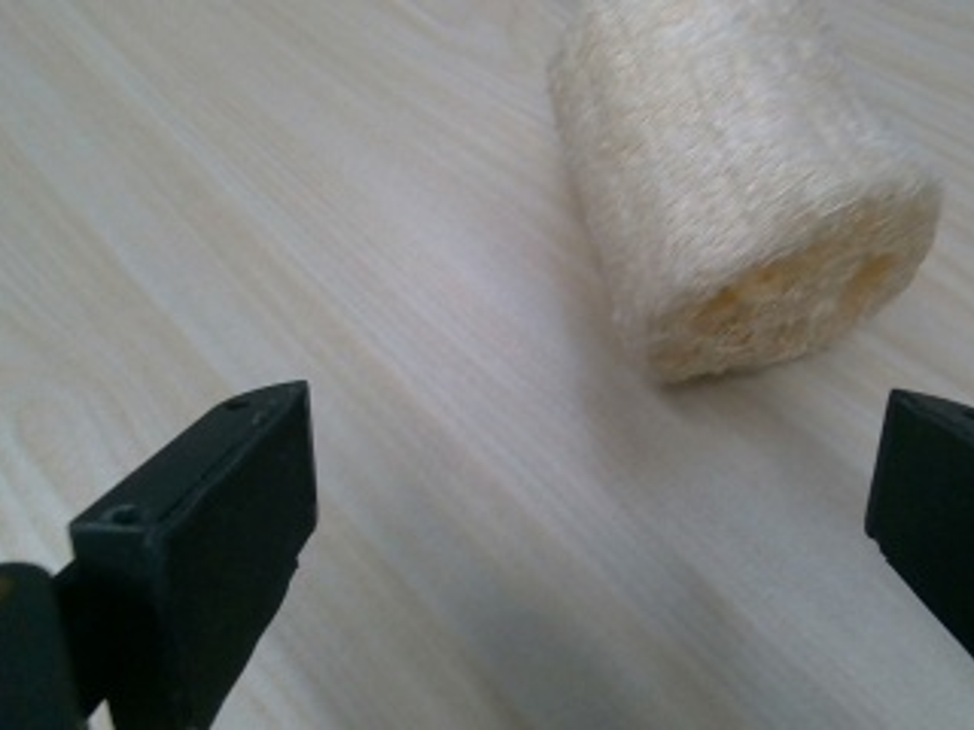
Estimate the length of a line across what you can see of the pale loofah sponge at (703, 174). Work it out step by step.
Actual size ≈ 5.5 cm
Edges: (586, 210), (884, 121)
Apparent size = √((884 − 586)² + (210 − 121)²) = 311 px
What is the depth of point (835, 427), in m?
0.150
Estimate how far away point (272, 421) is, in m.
0.078
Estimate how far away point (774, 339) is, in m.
0.138
